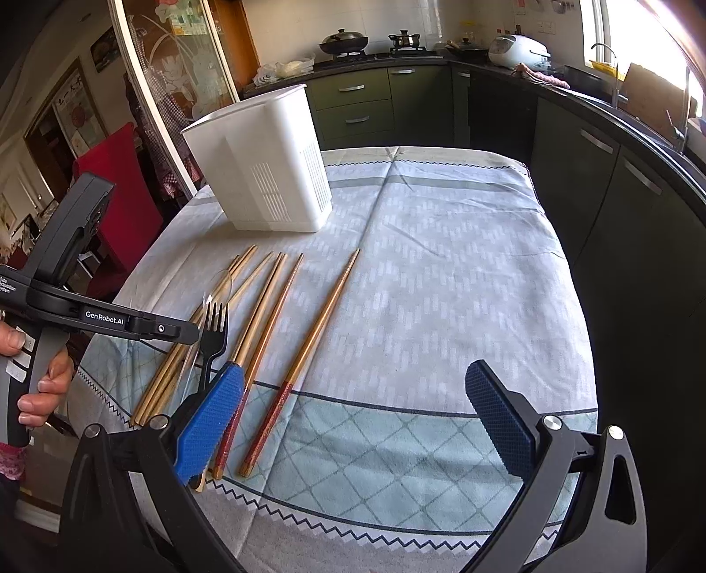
### How far does the holder @ (264,167) lie from the point of view of this shot, in cm? No need to be exact.
Approximately 24 cm

### What's the 3D distance the red-ended chopsticks @ (269,418) to the surface at (482,78), in cm? No need to be exact.
Approximately 147 cm

### Say how far the fork @ (214,330) is from the holder @ (264,167). (Unit: cm) No need to be exact.
Approximately 17 cm

### Depth-wise, the surface at (496,364) or the surface at (539,189): which comes first?
The surface at (496,364)

### Which of these two is further from the camera: the surface at (285,199), the red-ended chopsticks @ (269,418)?
The surface at (285,199)

